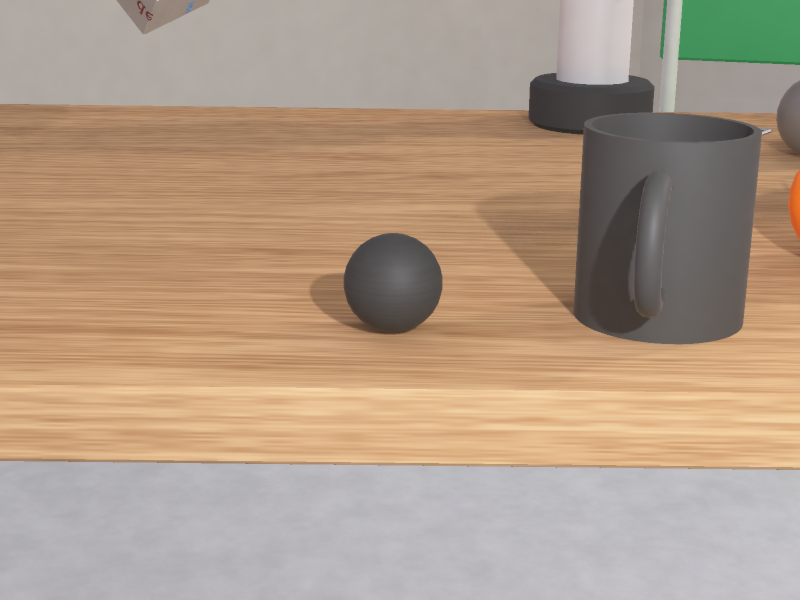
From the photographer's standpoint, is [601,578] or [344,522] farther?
[344,522]

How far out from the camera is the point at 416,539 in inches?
71.16

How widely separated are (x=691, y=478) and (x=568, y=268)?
1482 mm

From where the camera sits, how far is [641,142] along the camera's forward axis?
48.6 centimetres

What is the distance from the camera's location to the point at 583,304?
525 mm

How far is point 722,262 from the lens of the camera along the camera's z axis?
0.50 metres

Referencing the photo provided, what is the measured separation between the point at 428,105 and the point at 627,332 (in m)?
4.09

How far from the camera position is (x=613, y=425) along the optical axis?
45.8 cm

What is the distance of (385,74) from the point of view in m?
4.42

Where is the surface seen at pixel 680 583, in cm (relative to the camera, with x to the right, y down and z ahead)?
(37.4, 37.8, 170.1)

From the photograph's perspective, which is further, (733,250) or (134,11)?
(134,11)

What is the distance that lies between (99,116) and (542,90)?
13.54 inches

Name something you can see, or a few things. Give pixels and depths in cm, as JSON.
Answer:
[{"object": "ball", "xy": [393, 282], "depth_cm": 49.2}]

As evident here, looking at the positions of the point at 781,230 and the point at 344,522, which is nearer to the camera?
the point at 781,230

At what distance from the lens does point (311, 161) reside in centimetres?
83.9

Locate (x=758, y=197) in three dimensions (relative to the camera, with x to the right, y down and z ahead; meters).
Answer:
(0.212, -0.061, 0.754)

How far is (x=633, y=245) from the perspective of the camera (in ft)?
1.63

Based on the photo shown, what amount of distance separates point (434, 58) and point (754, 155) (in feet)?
13.38
